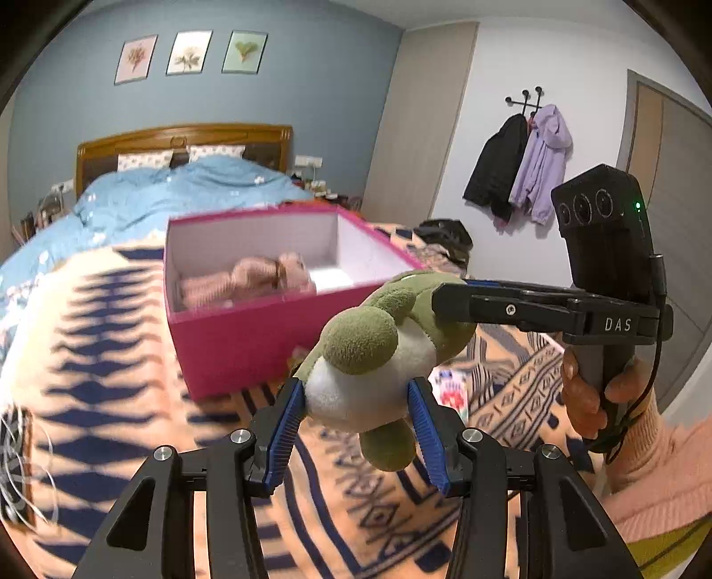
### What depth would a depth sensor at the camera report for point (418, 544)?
164 millimetres.

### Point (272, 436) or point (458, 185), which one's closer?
Point (272, 436).

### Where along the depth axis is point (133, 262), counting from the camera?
374 millimetres.

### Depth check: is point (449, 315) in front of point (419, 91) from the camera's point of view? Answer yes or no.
Yes.

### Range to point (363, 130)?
2095 millimetres.

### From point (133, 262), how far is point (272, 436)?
506 millimetres.

